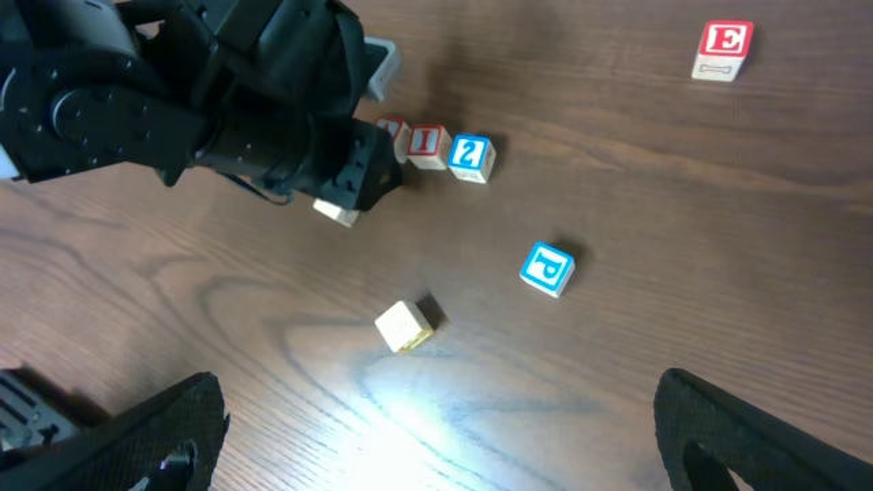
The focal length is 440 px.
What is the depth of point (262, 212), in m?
0.469
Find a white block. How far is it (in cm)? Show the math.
Location: (404, 328)
Edges: (386, 340), (420, 314)
Apparent size = sqrt((420 - 386)**2 + (340 - 314)**2) = 43 px
Real size ~ 3.5 cm
Distance = focal length * real size / apparent size = 440 * 3.5 / 43 = 35.8 cm
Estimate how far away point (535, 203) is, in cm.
36.9
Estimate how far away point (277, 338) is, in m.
0.425
